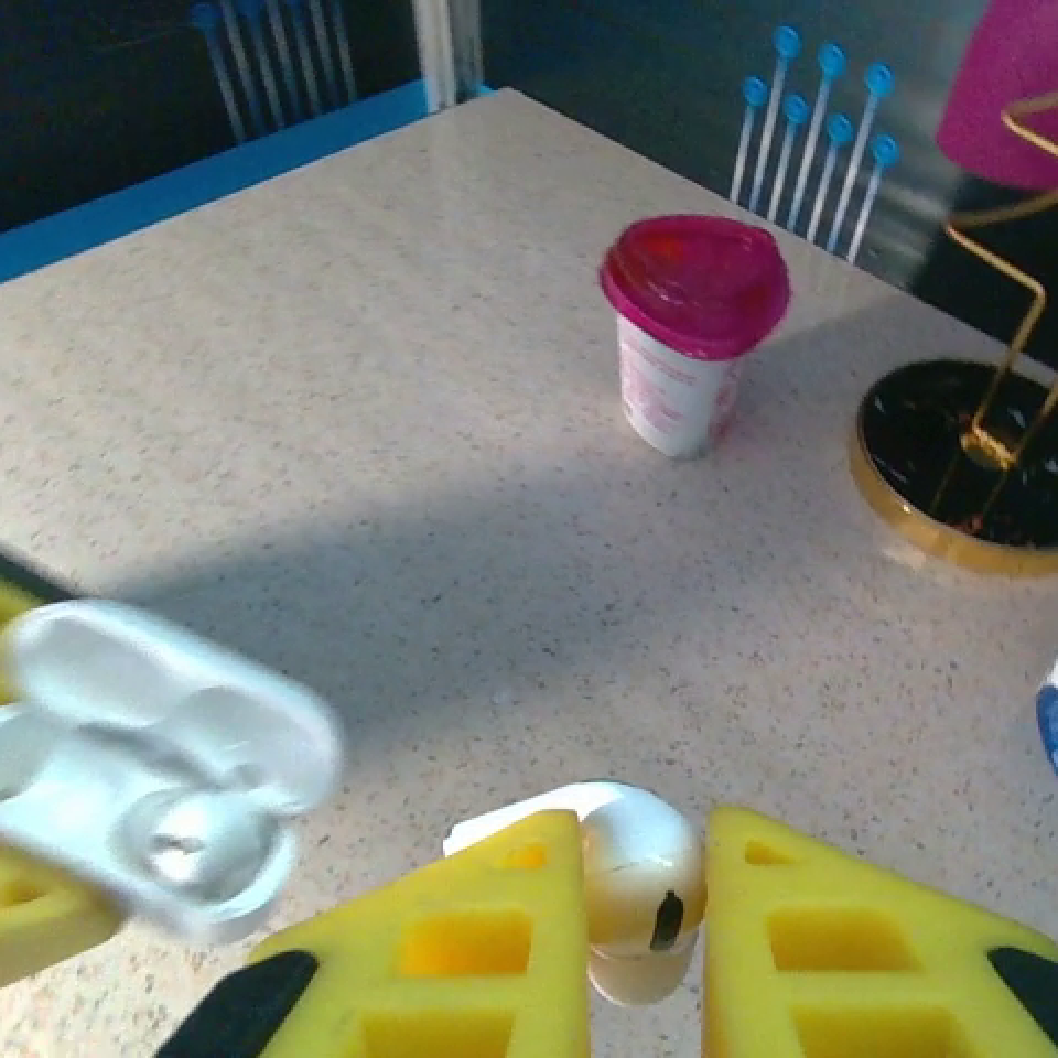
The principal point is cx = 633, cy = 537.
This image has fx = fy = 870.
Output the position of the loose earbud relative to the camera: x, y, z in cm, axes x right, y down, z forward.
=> (-0.1, 3.2, 8.6)
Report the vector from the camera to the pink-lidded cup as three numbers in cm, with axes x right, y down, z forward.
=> (2.6, -9.9, 41.3)
